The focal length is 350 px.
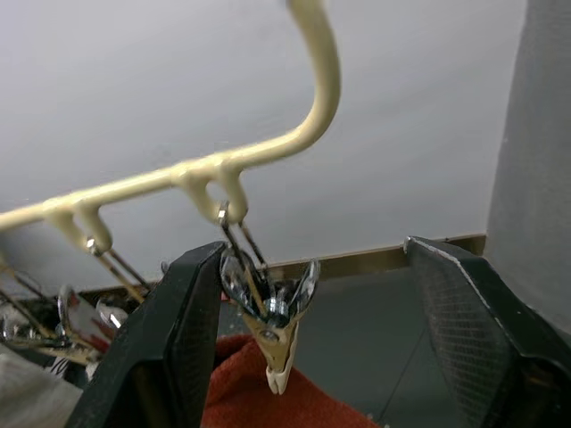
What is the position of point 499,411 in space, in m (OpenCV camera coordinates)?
(0.039, 0.037, 0.063)

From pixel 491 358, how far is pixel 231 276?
2.60 inches

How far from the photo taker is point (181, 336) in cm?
6.5

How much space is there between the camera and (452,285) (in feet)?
0.256

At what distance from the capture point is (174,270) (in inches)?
3.21

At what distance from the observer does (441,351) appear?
0.083 meters

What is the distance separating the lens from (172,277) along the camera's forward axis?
0.257 ft

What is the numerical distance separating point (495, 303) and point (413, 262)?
3.0 centimetres

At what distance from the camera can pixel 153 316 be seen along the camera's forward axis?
0.067 m

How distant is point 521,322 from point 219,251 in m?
0.072

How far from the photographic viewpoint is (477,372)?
0.222 feet

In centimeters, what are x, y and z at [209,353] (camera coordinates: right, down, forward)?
(-1.8, 3.4, 8.3)

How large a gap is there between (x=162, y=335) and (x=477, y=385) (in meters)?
0.061

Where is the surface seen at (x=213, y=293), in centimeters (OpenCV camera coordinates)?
(-1.8, 2.1, 8.9)

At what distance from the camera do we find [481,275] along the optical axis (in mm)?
73

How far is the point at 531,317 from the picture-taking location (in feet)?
0.207

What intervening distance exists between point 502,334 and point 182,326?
59 mm
